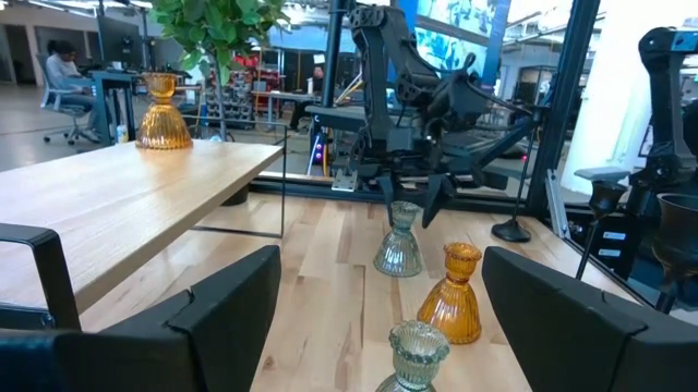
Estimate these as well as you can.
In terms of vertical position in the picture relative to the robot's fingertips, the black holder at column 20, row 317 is further down.
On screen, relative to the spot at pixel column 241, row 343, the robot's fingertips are higher.
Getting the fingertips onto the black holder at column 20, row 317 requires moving 17 centimeters left, 6 centimeters down and 4 centimeters forward.
